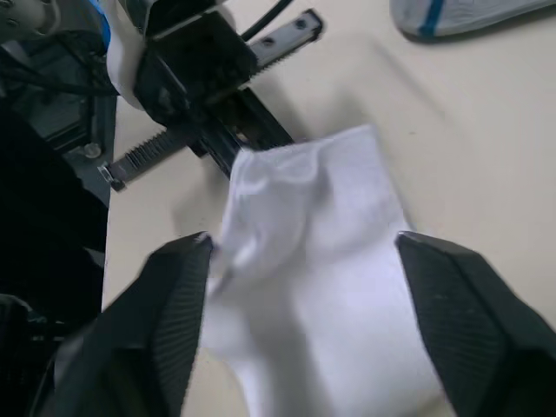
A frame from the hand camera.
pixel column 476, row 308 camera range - 6.4 centimeters
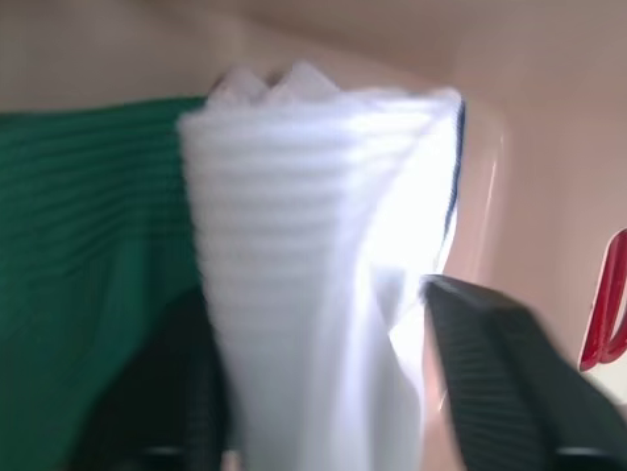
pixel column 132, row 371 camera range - 5.9 centimeters
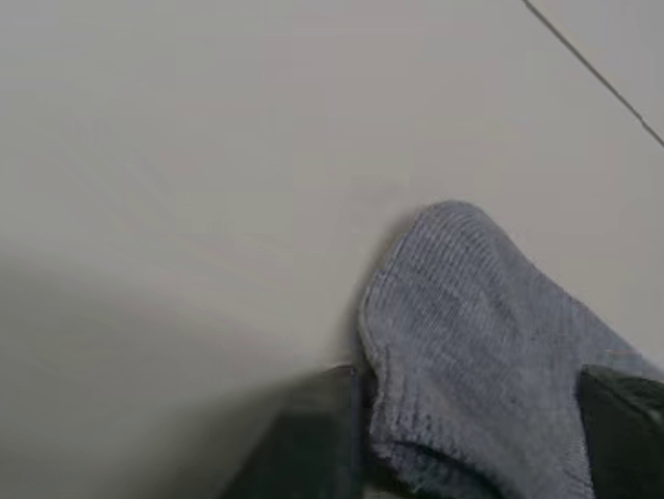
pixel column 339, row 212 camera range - 12.4 centimeters
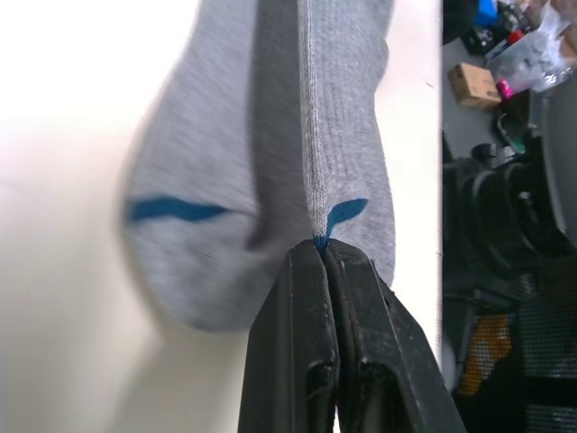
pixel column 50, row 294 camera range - 9.6 centimeters
